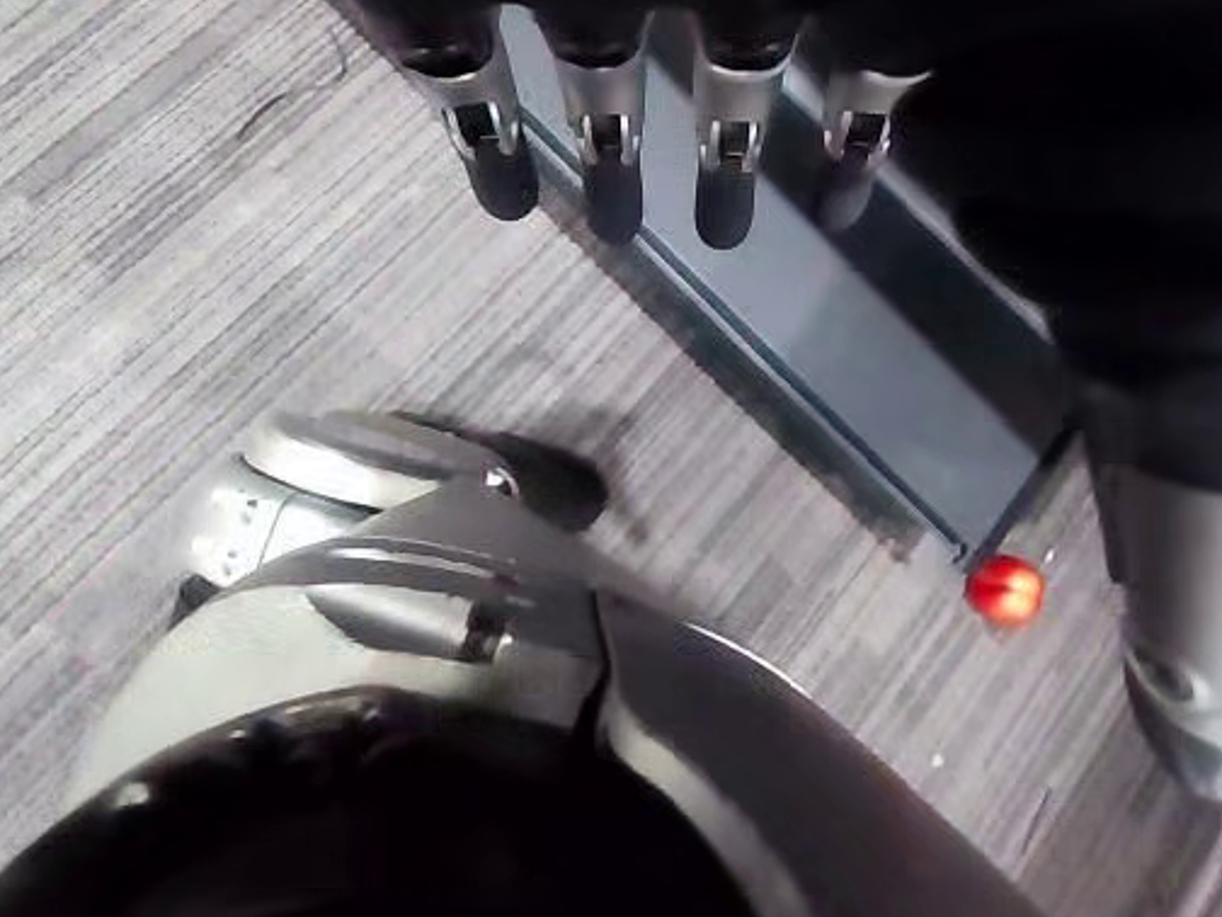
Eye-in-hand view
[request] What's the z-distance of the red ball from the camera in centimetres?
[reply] Depth: 61.2 cm.
